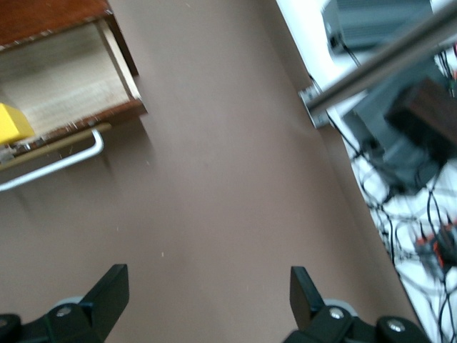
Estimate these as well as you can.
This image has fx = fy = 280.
**Compute the distance between the fingertips and the handle at (96, 149). Answer in cm. A rough figure will do.**
35 cm

**How far above or below the gripper's pointing line does the yellow block at (16, 128) sit in the in-hand camera (cm)? A rough figure will do.**
9 cm up

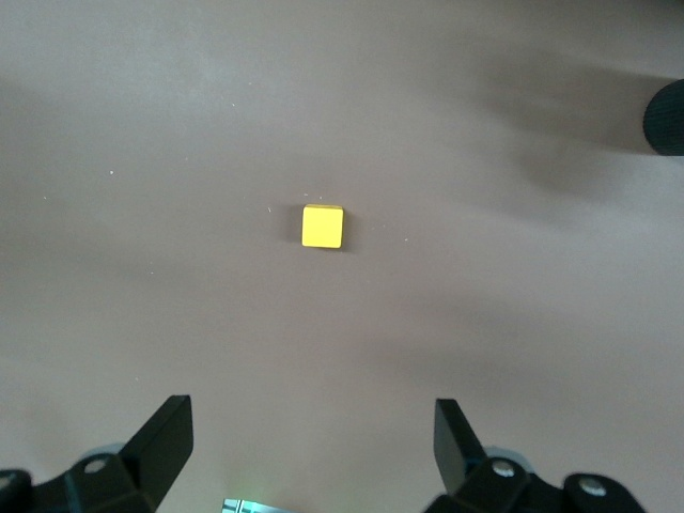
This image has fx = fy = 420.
**Compute the distance between the fingertips and the small bright yellow cube-shaped block at (322, 221). Answer in cm. A rough figure will do.**
37 cm

